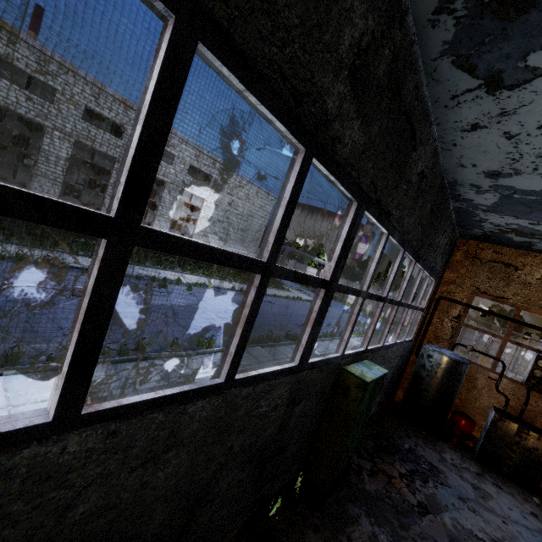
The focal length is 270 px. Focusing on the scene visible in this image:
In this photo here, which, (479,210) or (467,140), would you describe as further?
(479,210)

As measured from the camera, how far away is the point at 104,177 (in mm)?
36688

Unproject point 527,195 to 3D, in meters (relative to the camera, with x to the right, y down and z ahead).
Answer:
(5.39, -1.59, 5.70)

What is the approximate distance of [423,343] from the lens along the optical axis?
10617 mm

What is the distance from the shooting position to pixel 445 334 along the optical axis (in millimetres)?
10234

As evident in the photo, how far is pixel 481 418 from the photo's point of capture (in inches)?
365

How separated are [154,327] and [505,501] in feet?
37.4

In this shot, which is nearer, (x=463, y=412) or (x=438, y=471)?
(x=438, y=471)

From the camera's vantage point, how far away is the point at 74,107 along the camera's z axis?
18969 millimetres

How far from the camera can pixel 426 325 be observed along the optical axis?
10.1 meters

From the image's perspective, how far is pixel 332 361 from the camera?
4504 millimetres

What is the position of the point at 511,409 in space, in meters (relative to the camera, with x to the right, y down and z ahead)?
(7.86, 4.53, 8.87)

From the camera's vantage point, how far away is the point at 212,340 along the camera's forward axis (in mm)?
9977

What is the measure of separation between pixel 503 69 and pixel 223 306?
15.0m

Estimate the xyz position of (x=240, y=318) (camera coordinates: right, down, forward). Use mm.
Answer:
(-290, 441, 2541)

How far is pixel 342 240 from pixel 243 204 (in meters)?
30.8

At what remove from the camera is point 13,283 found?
955 centimetres

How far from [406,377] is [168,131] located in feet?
39.8

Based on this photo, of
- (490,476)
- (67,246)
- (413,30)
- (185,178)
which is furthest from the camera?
(185,178)

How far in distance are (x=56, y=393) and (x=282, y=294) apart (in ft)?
94.0

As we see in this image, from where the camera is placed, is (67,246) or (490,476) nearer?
(490,476)

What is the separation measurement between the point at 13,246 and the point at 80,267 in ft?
11.3

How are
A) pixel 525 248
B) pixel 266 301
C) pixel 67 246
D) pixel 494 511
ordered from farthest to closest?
pixel 266 301
pixel 67 246
pixel 525 248
pixel 494 511
